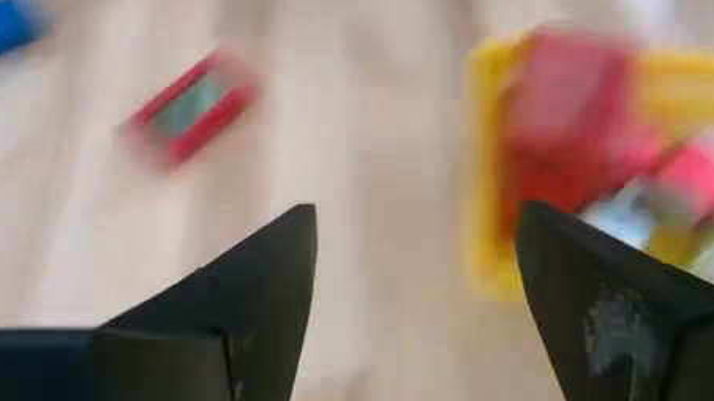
To aim at the blue block, must I shift up or down in what my camera sees? Answer in JSON.
Answer: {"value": "up"}
In order to align with the red clock, should the arm translate left or right? Answer in JSON.
Answer: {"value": "left"}
Would you need to slide right to line up with the blue block? Answer in JSON.
Answer: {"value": false}
Along the approach direction, how far must the gripper still advance to reach the blue block? (Unit: m) Answer in JSON.
Answer: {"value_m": 0.222}
How far is the red clock beyond where the jaws currently end, along the gripper axis? (Unit: m) Answer in JSON.
Answer: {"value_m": 0.173}
